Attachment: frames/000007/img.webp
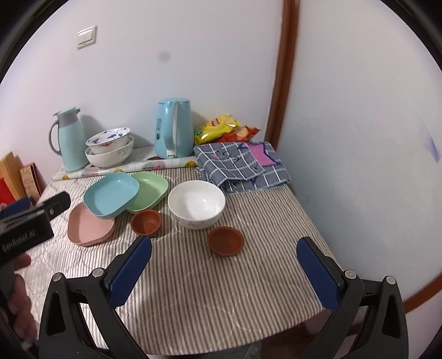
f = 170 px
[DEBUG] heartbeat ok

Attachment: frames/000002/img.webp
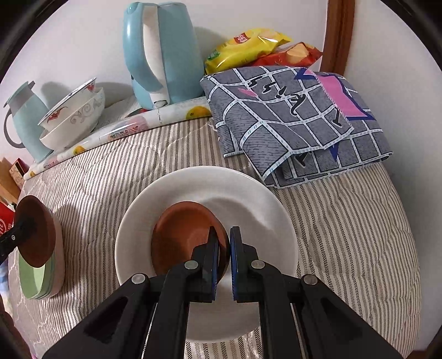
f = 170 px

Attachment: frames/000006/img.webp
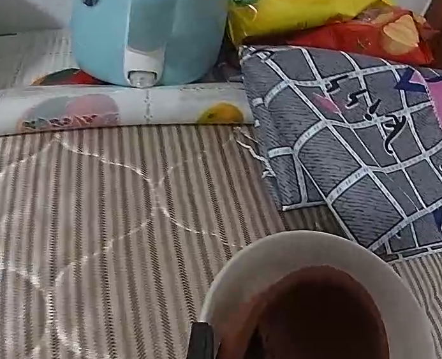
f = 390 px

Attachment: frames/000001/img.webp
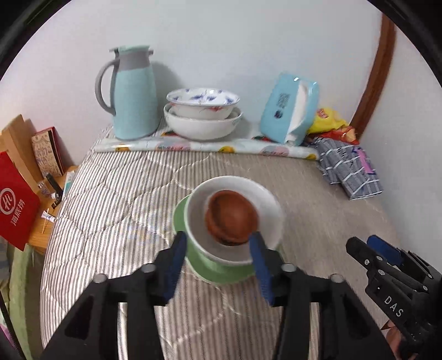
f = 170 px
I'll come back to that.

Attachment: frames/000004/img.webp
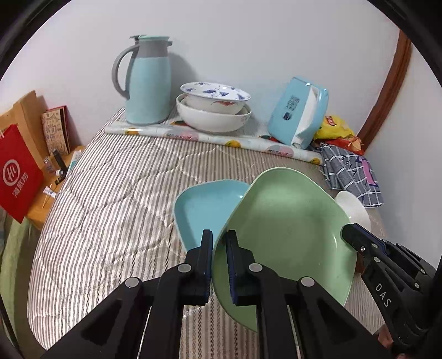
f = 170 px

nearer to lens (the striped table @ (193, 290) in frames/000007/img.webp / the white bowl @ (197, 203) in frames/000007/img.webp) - The striped table
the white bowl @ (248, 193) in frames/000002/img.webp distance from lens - 12.3 cm
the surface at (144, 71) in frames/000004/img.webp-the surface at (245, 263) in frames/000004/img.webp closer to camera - The surface at (245, 263) in frames/000004/img.webp
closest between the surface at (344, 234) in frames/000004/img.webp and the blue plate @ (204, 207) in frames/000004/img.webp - The surface at (344, 234) in frames/000004/img.webp
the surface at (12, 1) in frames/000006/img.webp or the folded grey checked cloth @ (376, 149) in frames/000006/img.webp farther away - The surface at (12, 1) in frames/000006/img.webp
